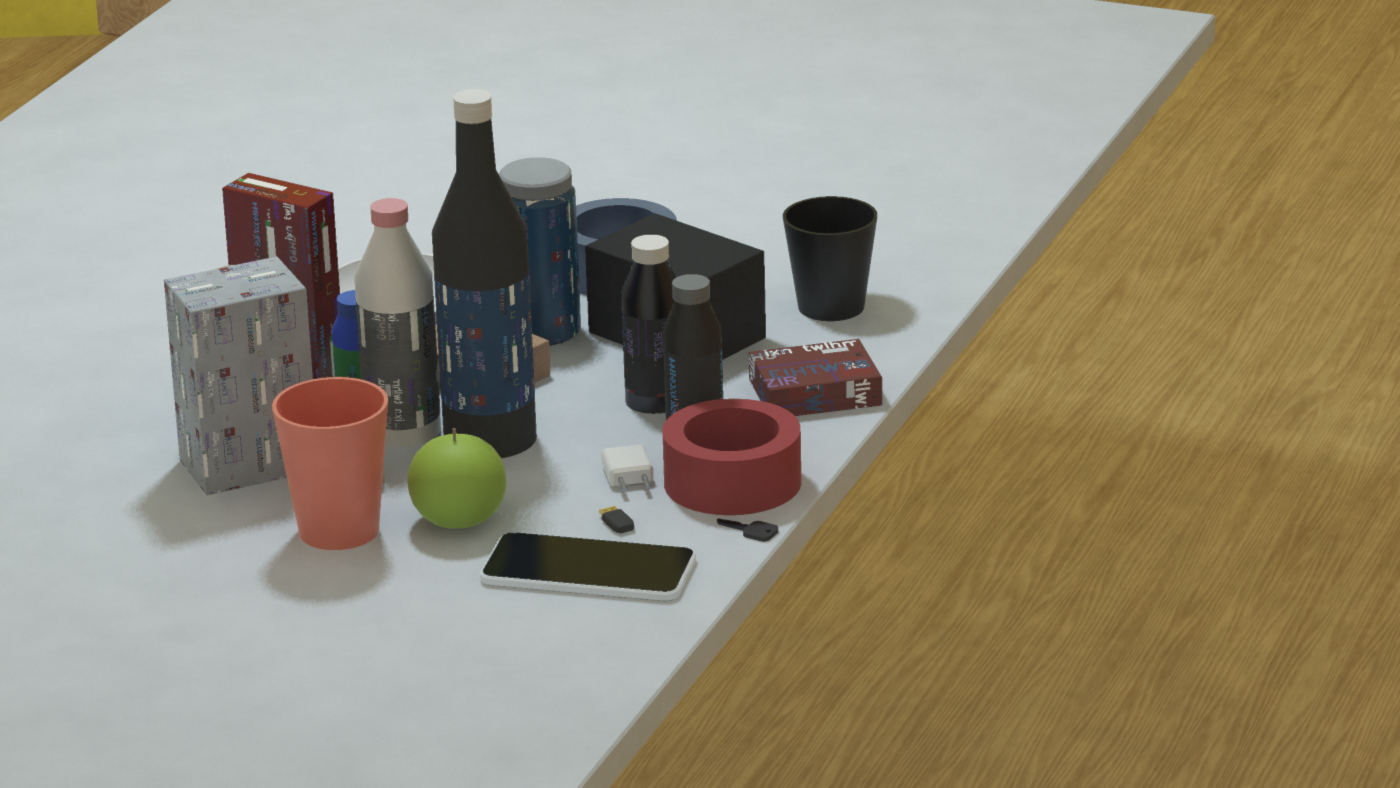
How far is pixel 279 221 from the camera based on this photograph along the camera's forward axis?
355.9 centimetres

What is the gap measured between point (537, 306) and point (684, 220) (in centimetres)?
29.4

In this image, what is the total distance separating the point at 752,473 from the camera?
3.375 metres

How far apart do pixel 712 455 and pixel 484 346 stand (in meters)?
0.211

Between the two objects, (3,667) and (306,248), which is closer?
(3,667)

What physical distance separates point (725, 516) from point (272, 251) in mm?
471

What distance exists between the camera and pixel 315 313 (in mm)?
3579

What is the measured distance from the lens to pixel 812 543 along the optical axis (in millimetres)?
4840

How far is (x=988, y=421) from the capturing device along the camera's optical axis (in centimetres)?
510.1

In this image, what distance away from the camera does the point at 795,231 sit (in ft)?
12.030

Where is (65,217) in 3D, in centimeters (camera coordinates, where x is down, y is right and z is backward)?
(-16.1, -58.0, -394.3)

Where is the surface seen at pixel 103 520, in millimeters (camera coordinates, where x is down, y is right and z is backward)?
(100, -471, -3408)

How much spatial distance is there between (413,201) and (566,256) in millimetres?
355

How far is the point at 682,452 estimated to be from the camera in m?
3.383

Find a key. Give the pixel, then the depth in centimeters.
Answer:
(753,529), 335.9 centimeters

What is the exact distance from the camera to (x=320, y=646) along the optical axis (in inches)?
126.72

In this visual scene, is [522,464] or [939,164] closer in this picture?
[522,464]

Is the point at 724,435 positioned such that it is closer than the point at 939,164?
Yes
